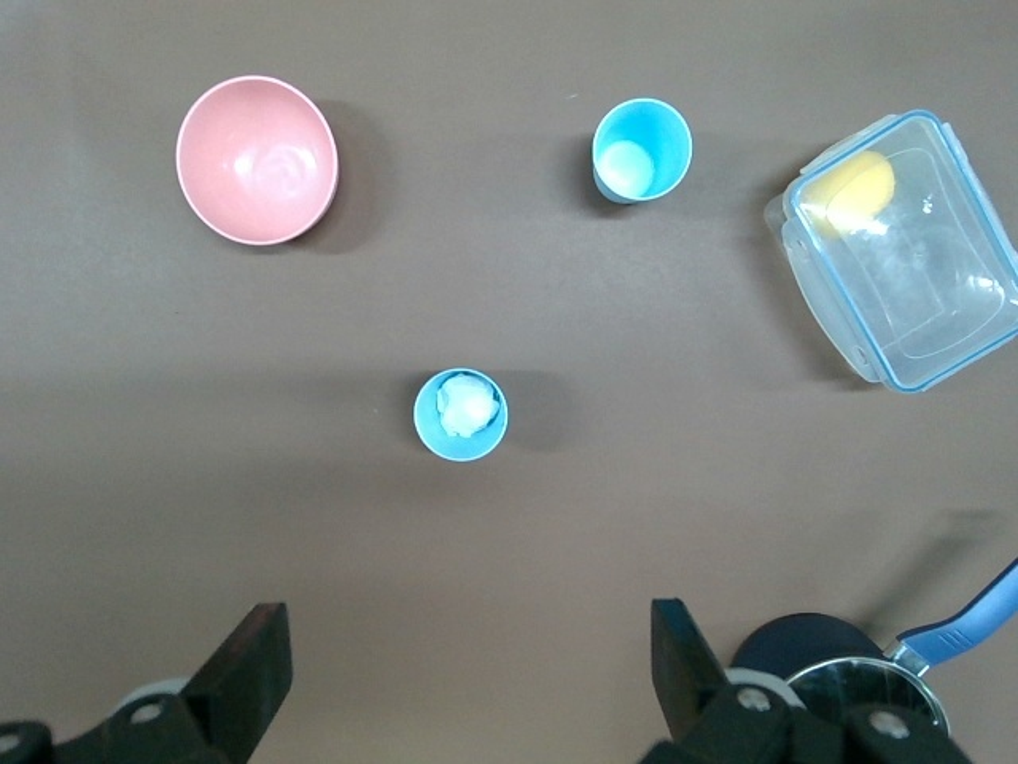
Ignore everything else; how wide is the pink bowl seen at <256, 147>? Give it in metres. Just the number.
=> 0.131
